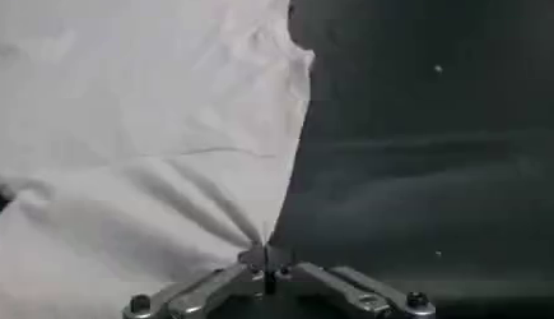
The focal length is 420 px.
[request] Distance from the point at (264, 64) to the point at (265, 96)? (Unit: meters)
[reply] Straight line: 0.051 metres.
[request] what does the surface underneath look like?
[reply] it's a dark, nearly black surface with a few small light specks.
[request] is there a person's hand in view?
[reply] no, there's no hand to be seen.
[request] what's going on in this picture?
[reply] a metal robot gripper is pinching the edge of a piece of white fabric, pulling creases into it.
